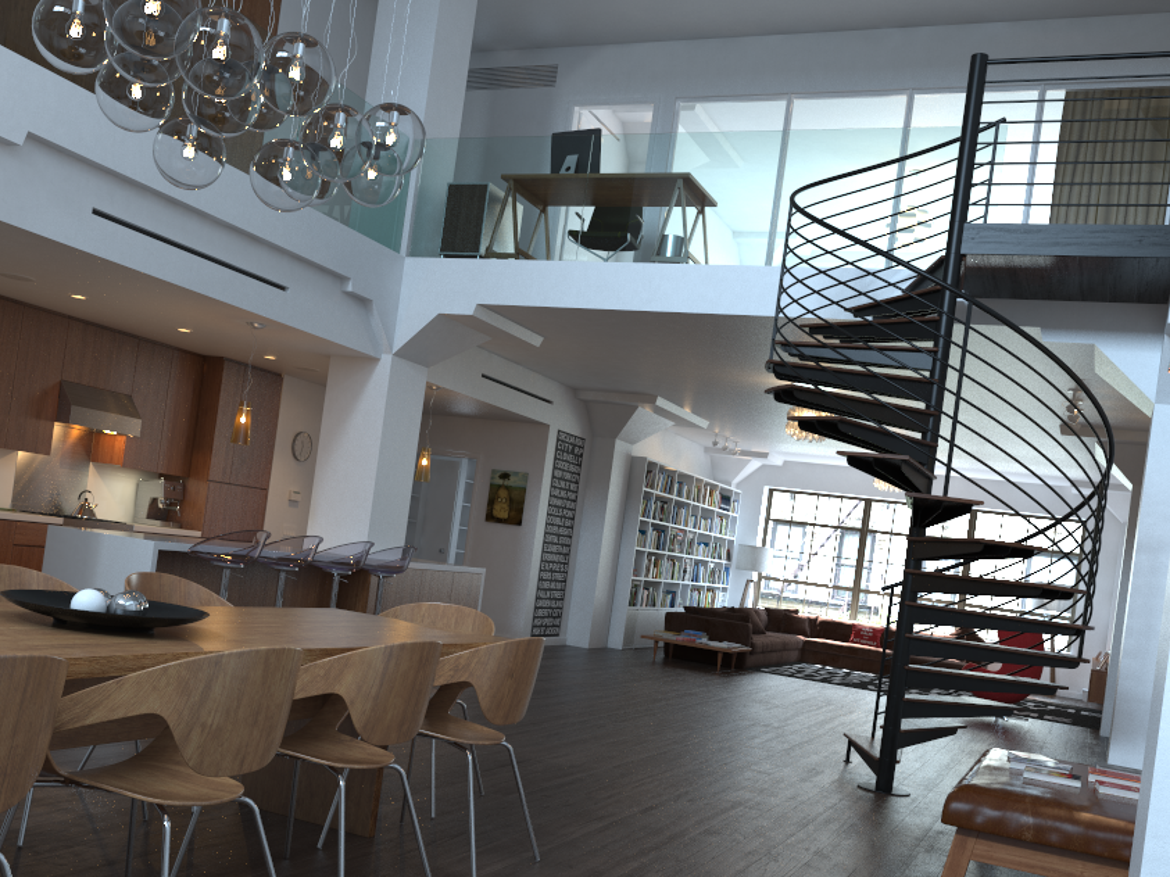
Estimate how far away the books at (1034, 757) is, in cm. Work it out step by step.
Opposite edges: (1006, 755), (1056, 762)
Actual size ≈ 23.5 cm
Size in pixels = sqrt((1056 - 1006)^2 + (762 - 755)^2) = 50 px
Focal length ≈ 1230 px
Depth = focal length * actual size / size in pixels = 1230 * 23.5 / 50 = 578.1 cm
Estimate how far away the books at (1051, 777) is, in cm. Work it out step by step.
Opposite edges: (1023, 771), (1080, 782)
Actual size ≈ 24.9 cm
Size in pixels = sqrt((1080 - 1023)^2 + (782 - 771)^2) = 58 px
Depth = focal length * actual size / size in pixels = 1230 * 24.9 / 58 = 528.1 cm
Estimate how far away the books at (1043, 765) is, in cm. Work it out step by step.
Opposite edges: (1007, 760), (1072, 769)
Actual size ≈ 29.2 cm
Size in pixels = sqrt((1072 - 1007)^2 + (769 - 760)^2) = 66 px
Depth = focal length * actual size / size in pixels = 1230 * 29.2 / 66 = 544.2 cm
